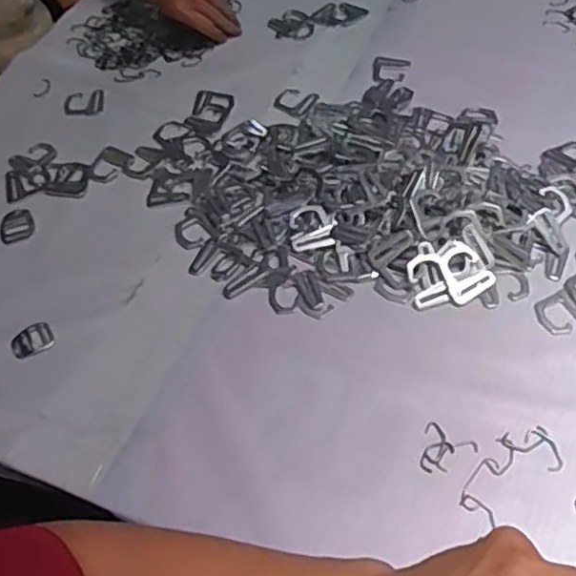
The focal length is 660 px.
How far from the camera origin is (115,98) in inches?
35.22

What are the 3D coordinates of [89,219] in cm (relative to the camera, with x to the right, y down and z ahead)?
(-22.4, -7.7, 75.6)

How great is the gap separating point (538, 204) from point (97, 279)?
1.530 feet

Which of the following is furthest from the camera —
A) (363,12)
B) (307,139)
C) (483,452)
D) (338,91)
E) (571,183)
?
(363,12)

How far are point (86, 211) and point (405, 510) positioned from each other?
0.482m

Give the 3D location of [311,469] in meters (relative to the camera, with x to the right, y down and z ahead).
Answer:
(0.020, 0.153, 0.559)

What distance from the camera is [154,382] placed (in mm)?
612

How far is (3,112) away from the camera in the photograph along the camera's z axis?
2.926 feet

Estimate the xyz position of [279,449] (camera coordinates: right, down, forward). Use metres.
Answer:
(-0.007, 0.139, 0.570)

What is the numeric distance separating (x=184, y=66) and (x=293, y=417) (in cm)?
56.0

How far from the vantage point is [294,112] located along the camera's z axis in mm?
846

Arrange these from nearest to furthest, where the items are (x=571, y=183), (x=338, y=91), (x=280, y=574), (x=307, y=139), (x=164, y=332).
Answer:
(x=280, y=574), (x=164, y=332), (x=571, y=183), (x=307, y=139), (x=338, y=91)

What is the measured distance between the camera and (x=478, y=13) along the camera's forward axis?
3.107 ft

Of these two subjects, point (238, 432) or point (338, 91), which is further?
point (338, 91)

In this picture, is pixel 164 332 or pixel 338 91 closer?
pixel 164 332

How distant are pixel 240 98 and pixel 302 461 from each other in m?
0.501

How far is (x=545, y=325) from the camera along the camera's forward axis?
24.55 inches

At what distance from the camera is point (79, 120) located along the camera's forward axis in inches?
34.17

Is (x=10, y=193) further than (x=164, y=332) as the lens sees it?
Yes

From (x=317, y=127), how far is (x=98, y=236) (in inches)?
11.29

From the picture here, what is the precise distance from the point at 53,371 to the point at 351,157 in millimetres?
385

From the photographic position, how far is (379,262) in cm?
67.0

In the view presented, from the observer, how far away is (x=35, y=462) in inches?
22.76
